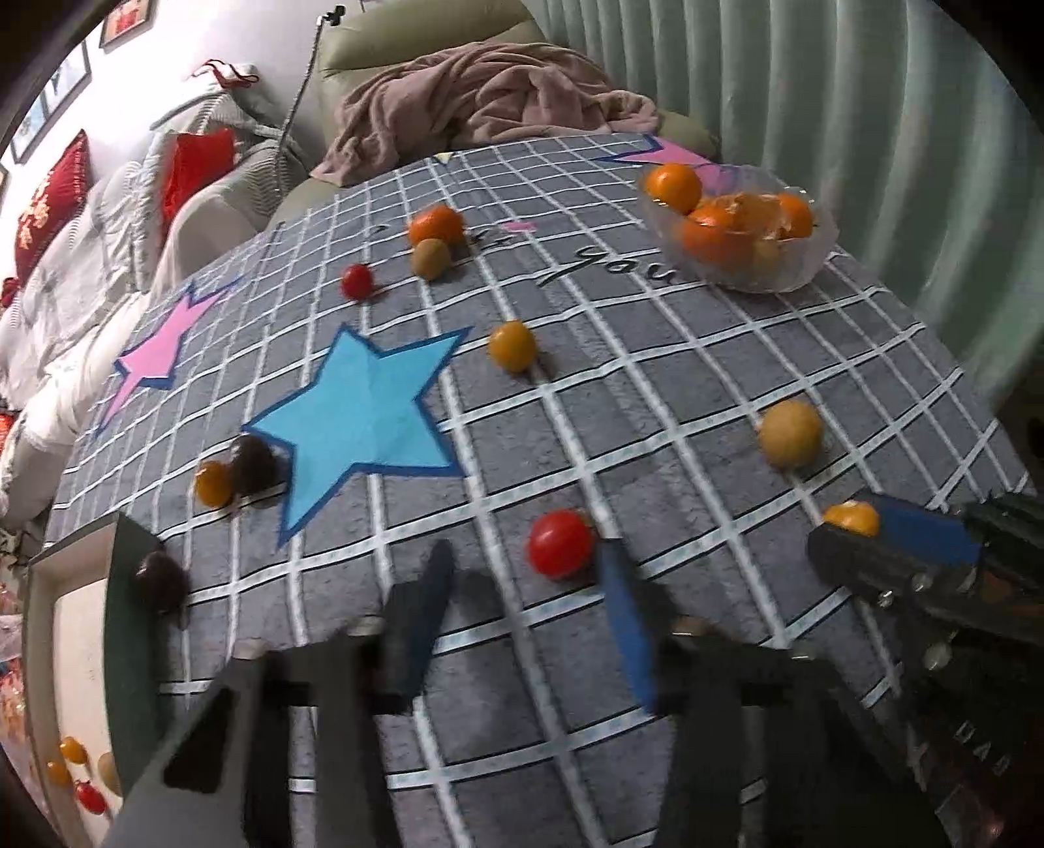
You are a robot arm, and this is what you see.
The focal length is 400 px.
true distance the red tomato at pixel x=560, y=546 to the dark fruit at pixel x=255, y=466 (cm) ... 13.7
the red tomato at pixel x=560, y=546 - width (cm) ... 2.1
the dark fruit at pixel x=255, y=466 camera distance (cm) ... 15.1
